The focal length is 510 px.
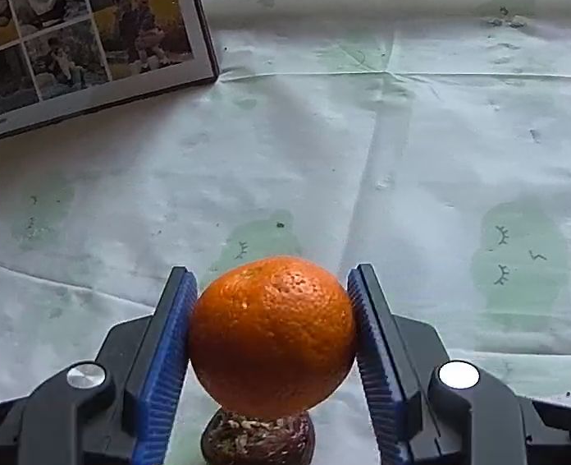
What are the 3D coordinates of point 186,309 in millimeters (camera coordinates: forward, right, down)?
(109, -21, 17)

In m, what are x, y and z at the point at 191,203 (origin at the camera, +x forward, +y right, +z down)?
(0.273, -0.051, -0.015)

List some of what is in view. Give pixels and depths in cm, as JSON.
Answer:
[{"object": "tabletop", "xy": [564, 135], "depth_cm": 24.3}]

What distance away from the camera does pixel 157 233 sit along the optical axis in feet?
0.864

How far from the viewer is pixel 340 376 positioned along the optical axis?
0.107 metres

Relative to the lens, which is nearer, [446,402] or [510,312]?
[446,402]

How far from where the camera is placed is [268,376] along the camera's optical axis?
0.327 feet

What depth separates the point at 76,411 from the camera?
6.9 cm

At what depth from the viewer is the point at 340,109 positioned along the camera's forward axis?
299 millimetres

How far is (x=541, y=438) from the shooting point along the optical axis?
0.227 ft

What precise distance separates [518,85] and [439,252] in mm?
136

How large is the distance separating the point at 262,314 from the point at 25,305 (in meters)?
0.202

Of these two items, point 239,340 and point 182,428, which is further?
point 182,428

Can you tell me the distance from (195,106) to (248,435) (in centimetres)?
23.9

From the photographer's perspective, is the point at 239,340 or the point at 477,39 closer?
the point at 239,340

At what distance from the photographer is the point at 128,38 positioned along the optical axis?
0.340 m

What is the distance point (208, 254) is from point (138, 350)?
16.2cm

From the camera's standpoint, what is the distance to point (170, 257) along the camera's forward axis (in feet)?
0.824
